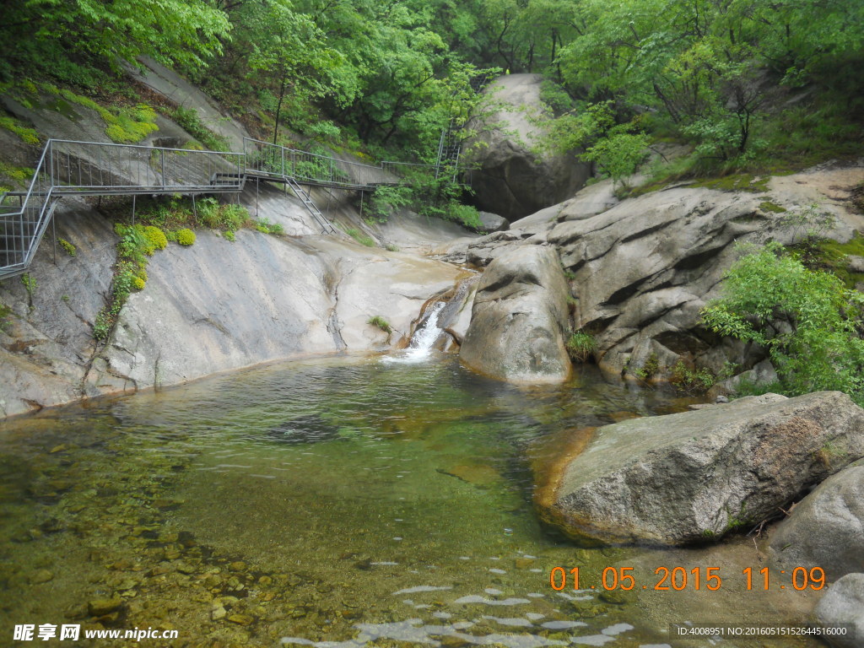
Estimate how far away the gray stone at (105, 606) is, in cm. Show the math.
Edge pixels: (87, 609), (122, 605)
Physical size ≈ 26.9 cm
Size in the image = √((122 − 87)² + (609 − 605)²) = 35 px
Focal length ≈ 490 px
Depth = focal length × physical size ÷ size in the image = 490 × 26.9 ÷ 35 = 376.6 cm
